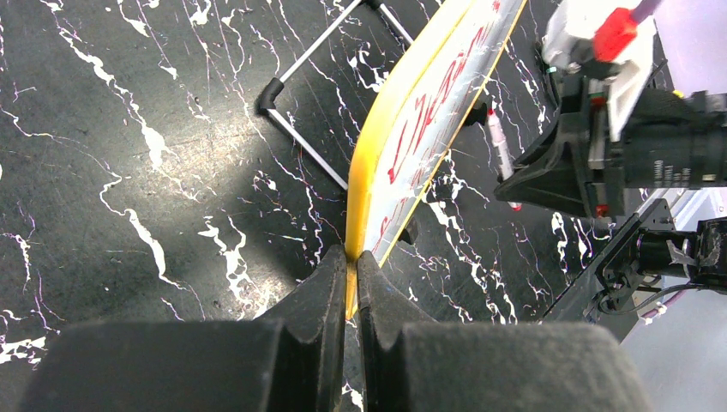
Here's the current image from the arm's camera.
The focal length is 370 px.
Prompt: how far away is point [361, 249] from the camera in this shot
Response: 0.13 meters

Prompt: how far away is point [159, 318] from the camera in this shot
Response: 0.25 meters

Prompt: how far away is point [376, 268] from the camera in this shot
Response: 0.12 meters

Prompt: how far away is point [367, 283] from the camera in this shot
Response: 0.10 meters

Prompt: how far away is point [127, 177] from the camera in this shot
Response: 0.24 meters

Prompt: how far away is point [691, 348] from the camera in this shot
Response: 0.60 meters

